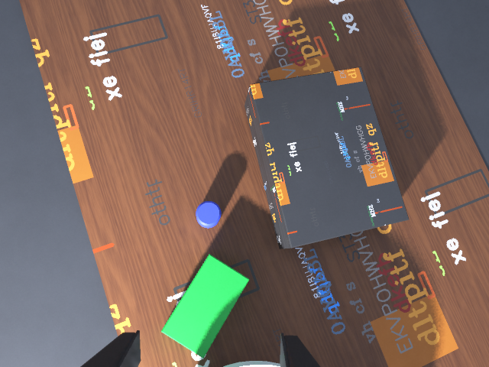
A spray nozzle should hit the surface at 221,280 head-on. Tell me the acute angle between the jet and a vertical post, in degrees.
0°
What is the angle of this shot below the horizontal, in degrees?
76°
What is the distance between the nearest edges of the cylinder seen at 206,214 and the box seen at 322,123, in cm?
4.4 cm
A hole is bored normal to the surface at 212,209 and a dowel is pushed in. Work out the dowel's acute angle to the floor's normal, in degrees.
1°
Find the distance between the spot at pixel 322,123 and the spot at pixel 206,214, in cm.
12.0 cm
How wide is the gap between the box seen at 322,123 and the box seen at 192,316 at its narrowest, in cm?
3.8 cm
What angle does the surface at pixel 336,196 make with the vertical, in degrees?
90°
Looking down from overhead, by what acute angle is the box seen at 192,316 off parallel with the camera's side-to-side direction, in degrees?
58°
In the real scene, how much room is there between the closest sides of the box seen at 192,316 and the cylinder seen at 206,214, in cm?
2.2 cm
